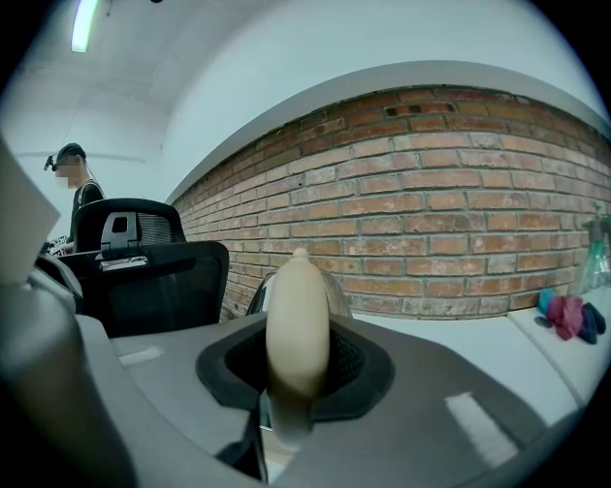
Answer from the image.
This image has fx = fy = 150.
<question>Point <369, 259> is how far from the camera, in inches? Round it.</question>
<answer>Roughly 16 inches from the viewpoint.</answer>
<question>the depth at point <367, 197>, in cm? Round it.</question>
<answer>41 centimetres or so.</answer>
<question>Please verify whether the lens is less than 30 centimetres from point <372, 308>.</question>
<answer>Nope.</answer>
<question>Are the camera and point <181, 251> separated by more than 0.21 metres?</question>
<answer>Yep.</answer>
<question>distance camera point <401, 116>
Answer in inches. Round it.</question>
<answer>Maybe 12 inches.</answer>
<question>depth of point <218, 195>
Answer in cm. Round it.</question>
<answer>Roughly 79 centimetres.</answer>
